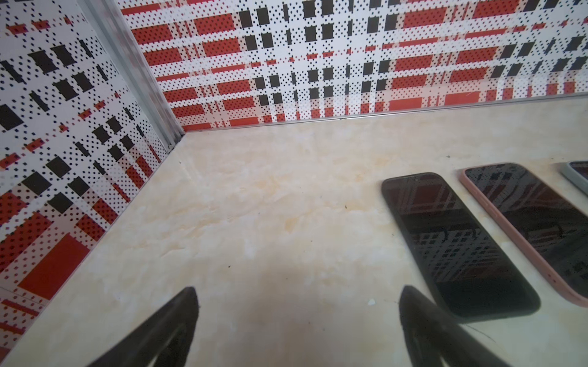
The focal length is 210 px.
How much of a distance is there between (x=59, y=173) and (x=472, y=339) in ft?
1.428

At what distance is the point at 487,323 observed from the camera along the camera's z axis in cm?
15.8

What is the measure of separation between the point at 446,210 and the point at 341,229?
11.4 cm

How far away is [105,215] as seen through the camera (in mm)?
333

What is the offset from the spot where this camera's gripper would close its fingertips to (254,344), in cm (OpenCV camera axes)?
(-3.5, 7.2, 7.3)

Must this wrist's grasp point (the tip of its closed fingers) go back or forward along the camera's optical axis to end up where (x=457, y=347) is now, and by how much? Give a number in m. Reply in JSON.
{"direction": "back", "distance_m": 0.034}

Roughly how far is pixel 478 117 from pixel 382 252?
32.0 cm

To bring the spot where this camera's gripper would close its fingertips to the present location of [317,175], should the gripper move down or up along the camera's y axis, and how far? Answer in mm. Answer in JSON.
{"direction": "up", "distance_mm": 59}

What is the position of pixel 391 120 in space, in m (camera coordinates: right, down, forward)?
(0.174, -0.107, 0.387)

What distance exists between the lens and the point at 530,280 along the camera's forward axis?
0.175 m

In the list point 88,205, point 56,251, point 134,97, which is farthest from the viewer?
point 134,97

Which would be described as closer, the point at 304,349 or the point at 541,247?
the point at 304,349

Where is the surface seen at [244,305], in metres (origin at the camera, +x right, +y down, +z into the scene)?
(-0.050, 0.106, 0.189)

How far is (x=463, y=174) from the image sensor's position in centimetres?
25.6

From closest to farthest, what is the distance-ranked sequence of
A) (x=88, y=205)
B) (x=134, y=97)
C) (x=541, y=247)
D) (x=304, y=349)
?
(x=304, y=349) < (x=541, y=247) < (x=88, y=205) < (x=134, y=97)

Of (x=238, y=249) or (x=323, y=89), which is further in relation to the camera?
(x=323, y=89)

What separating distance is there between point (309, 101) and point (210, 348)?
16.53 inches

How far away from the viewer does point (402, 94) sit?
0.442 meters

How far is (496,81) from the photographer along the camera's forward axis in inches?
16.52

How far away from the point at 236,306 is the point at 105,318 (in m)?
0.126

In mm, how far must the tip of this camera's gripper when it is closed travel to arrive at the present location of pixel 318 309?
102

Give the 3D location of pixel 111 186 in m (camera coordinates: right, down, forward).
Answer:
(-0.313, 0.008, 0.344)

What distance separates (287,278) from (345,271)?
5.6 centimetres

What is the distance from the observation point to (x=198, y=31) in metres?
0.370

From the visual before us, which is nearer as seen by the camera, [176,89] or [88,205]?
[88,205]

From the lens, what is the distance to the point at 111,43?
0.351 metres

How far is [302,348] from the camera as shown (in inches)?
6.36
